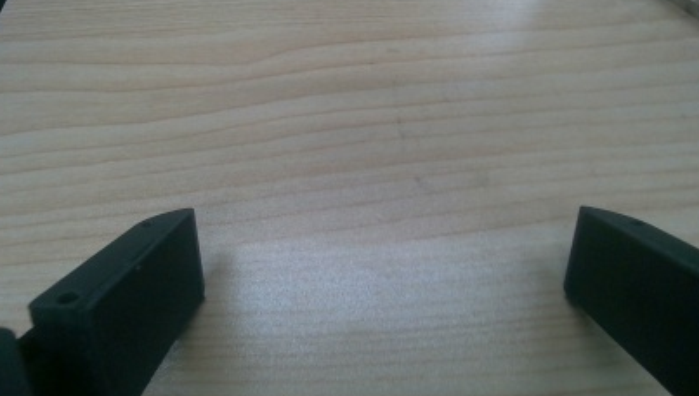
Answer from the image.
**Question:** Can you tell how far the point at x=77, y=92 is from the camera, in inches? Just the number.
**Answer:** 5.0

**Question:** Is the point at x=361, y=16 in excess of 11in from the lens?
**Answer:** no

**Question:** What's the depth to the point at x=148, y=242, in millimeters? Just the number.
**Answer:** 68

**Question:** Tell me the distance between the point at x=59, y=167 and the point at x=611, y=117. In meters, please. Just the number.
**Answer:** 0.179

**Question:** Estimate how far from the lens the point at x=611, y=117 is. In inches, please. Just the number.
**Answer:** 5.0

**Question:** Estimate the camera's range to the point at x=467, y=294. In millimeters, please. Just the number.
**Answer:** 101

